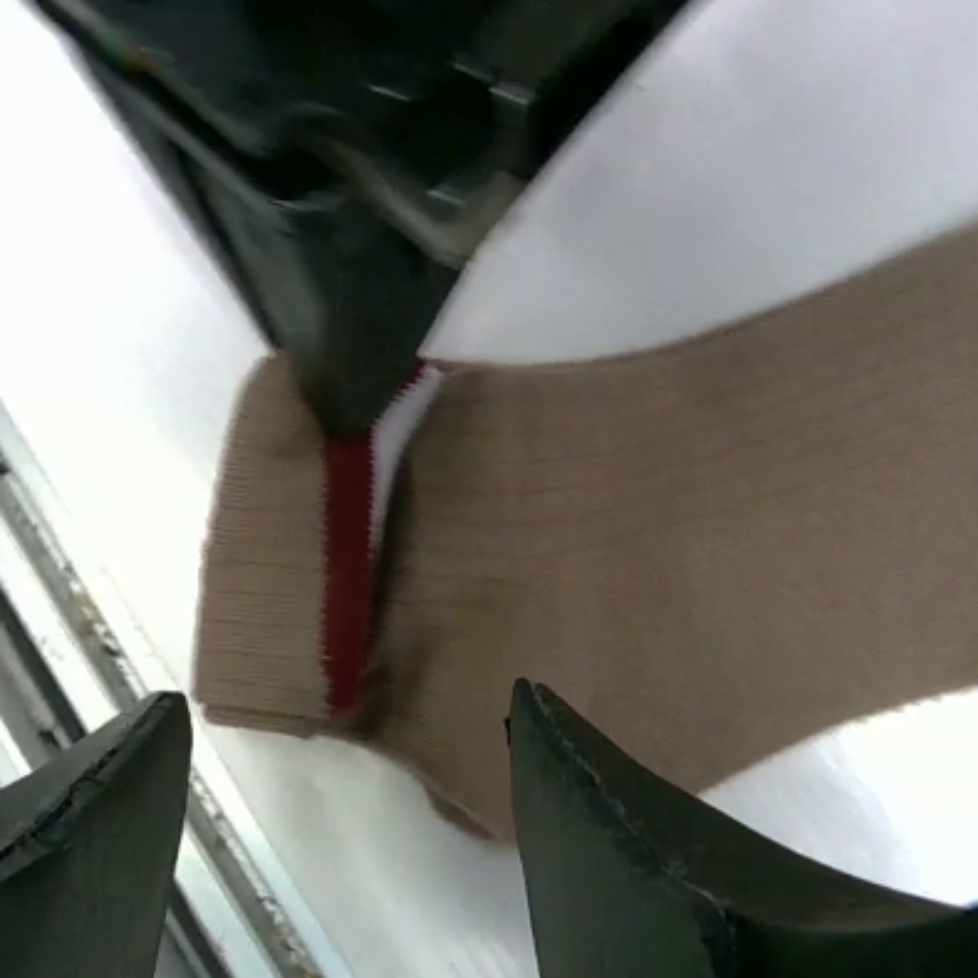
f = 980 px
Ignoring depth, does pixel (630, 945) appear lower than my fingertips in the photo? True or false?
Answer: True.
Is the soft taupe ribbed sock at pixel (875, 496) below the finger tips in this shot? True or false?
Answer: False.
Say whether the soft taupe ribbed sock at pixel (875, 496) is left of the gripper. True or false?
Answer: false
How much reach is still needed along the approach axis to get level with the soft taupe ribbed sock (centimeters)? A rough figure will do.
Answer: Roughly 4 cm.
